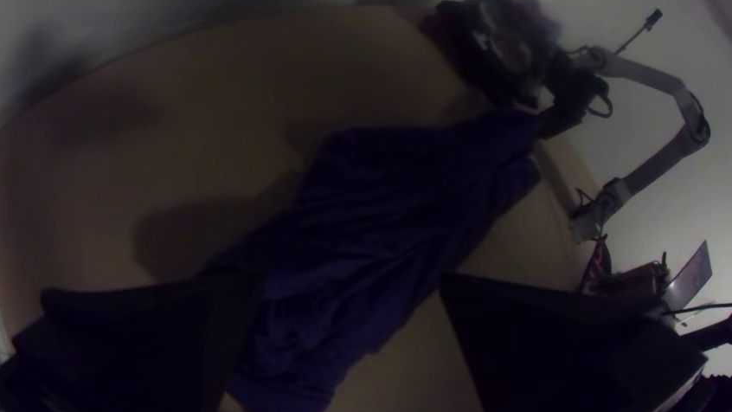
From the camera's point of view, is the spot at (484, 54) more than 49 in away? Answer: nope
Please compare the spot at (343, 163) and the spot at (347, 315) and say which is nearer to the camera. Answer: The spot at (347, 315) is closer to the camera.
Who is nearer to the camera, the spot at (590, 194) or the spot at (207, 292)? Answer: The spot at (207, 292).
Where along the depth axis is the spot at (497, 159), counting from the camera? Answer: Close to 18.0 in.
From the camera's point of view, is the spot at (162, 185) more than 30 in away? Answer: nope
What's the 3D distance the spot at (162, 185) to the spot at (484, 54)? Answer: Estimated: 24.0 in.
